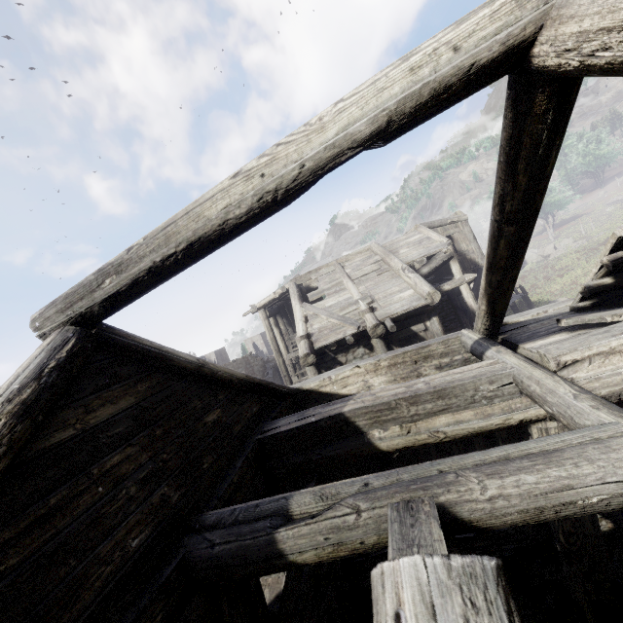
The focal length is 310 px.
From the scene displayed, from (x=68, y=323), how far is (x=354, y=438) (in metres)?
3.95

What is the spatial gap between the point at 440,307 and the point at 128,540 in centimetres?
1549

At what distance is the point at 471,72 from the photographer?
79.0 inches

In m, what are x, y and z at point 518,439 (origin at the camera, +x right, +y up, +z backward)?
(4.53, -2.80, -6.82)

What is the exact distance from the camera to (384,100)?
2115 millimetres

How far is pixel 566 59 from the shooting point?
1.77 m

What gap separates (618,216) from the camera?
41.2 metres

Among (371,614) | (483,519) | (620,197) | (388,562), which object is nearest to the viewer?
(388,562)

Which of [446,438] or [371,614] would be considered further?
[371,614]

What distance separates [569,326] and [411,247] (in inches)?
384

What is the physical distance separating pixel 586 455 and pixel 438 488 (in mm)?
1102

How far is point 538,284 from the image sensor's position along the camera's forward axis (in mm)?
29484

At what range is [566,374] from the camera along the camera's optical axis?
4094 mm

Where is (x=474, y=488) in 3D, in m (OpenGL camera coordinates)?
(1.29, -1.39, -2.46)

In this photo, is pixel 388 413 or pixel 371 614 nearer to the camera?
pixel 388 413

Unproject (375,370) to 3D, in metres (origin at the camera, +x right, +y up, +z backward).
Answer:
(1.45, -1.34, -7.07)

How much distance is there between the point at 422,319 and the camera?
11273 mm

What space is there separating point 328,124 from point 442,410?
3.97 m

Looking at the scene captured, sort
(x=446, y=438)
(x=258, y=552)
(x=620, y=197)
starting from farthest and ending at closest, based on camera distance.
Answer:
(x=620, y=197)
(x=446, y=438)
(x=258, y=552)

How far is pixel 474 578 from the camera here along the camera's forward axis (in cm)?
56

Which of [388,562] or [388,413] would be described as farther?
[388,413]

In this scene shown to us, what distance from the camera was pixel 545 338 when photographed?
5.04 metres

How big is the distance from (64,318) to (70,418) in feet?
3.39
